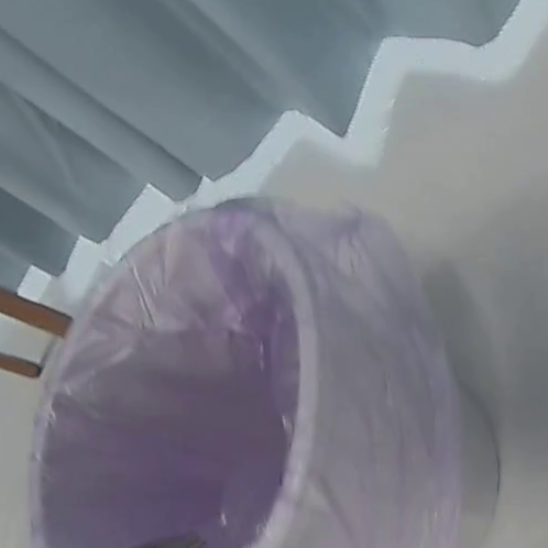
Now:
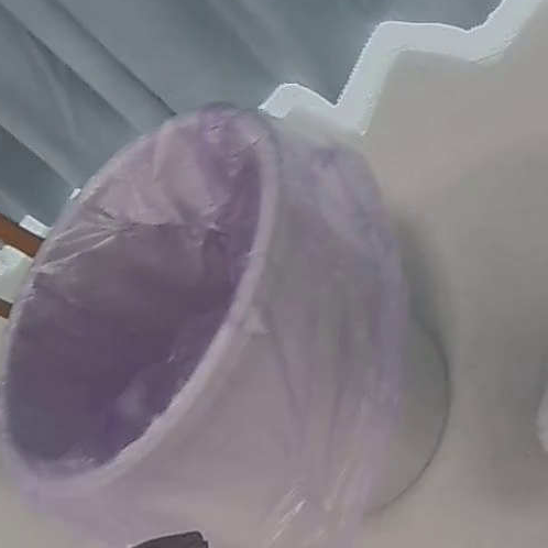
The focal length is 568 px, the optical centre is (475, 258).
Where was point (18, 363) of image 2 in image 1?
[47, 486]
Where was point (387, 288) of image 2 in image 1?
[439, 399]
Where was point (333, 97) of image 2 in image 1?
[341, 130]
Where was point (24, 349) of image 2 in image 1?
[52, 474]
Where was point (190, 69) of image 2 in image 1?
[186, 111]
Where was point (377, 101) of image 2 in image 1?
[387, 129]
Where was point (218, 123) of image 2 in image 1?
[234, 231]
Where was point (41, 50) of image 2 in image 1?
[26, 102]
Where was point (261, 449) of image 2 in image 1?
out of view
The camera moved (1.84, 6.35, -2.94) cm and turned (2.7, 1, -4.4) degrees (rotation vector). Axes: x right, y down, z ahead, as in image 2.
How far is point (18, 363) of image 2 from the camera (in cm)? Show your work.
In image 1: (47, 486)
Lens distortion: too large to triangulate
Depth ~ 28.0 cm
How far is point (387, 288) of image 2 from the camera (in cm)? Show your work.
In image 1: (439, 399)
Lens distortion: small
With the camera's turn undone = (439, 399) rotated by (-2.7, -1, 4.4) degrees = (417, 424)
Disparity in y = 424 - 288 = 136 px
Pixels from centre = 424 - 258 = 166 px
Depth = (focal length * move down - pixels from centre * move ahead) / disparity = (568 * 6.35 - 166 * (-2.94)) / 136 = (3606.8 - (-488.04)) / 136 = 4094.84 / 136 = 30.1 cm
